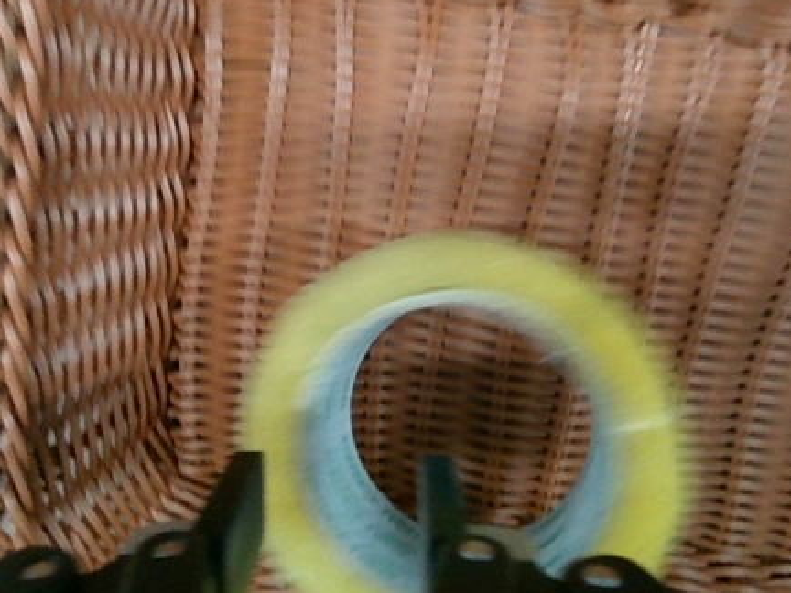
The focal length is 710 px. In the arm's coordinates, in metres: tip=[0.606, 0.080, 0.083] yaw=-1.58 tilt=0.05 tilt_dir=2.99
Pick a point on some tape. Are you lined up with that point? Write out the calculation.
Tape: pixel (628, 416)
Going straight down, the gripper lands at: (343, 495)
Gap right in the image ≈ 0.070 m
Gap up in the image ≈ 0.019 m
Image right, in the arm's axes = (cos(yaw), sin(yaw)) = (cos(-1.58), sin(-1.58)) = (-0.009, -1.000)
Image up, in the arm's axes = (-sin(yaw), cos(yaw)) = (1.000, -0.009)
Move = gap right × image right + gap up × image up = 0.070 × (-0.009, -1.000) + 0.019 × (1.000, -0.009) = (0.018, -0.070) m
Goal = tip + move = (0.606, 0.080) + (0.018, -0.070) = (0.624, 0.010) m
Distance to move = √(0.018² + (-0.070)²) = 0.072 m
Lined up (within 0.02 m)? 0.072 ≥ 0.02, so no
